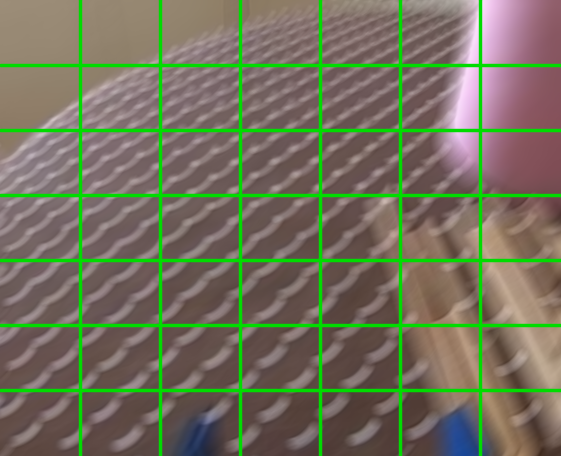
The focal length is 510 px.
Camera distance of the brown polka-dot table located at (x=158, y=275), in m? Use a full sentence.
From the lens, the brown polka-dot table located at (x=158, y=275) is about 0.177 m away.

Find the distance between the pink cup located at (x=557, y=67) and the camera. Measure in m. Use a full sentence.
The depth at the pink cup located at (x=557, y=67) is 0.155 m.

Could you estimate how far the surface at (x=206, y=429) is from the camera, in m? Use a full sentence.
From the lens, the surface at (x=206, y=429) is about 0.107 m away.

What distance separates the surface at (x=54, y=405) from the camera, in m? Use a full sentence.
In this image, the depth of the surface at (x=54, y=405) is roughly 0.143 m.

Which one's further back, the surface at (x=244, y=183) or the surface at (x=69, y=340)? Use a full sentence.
Between the surface at (x=244, y=183) and the surface at (x=69, y=340), the more distant from the lens is the surface at (x=244, y=183).

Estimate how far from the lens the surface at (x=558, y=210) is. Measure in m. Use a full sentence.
The surface at (x=558, y=210) lies at roughly 0.198 m from the camera.

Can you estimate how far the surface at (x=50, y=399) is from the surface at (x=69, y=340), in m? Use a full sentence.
A string stretched from the surface at (x=69, y=340) to the surface at (x=50, y=399) would measure 0.022 m.

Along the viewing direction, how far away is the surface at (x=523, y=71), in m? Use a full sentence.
The surface at (x=523, y=71) sits 0.164 m from the camera.

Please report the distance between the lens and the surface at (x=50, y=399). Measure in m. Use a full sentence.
The range from the camera to the surface at (x=50, y=399) is 0.144 m.

